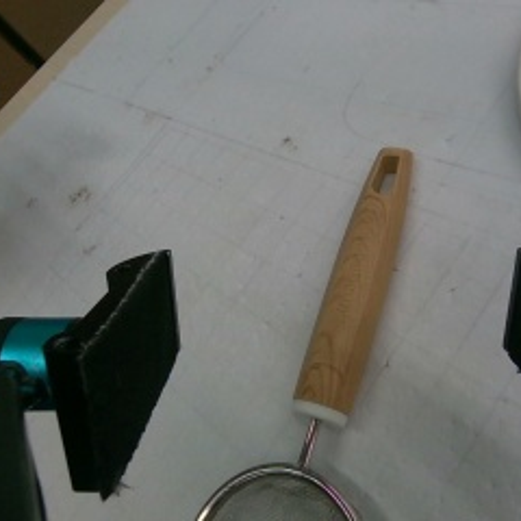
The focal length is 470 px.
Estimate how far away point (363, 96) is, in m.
0.254
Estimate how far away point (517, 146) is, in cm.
19.9
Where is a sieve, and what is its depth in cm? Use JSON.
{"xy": [278, 491], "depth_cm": 16.9}
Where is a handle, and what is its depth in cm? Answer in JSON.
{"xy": [365, 263], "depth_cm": 18.2}
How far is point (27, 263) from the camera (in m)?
0.309
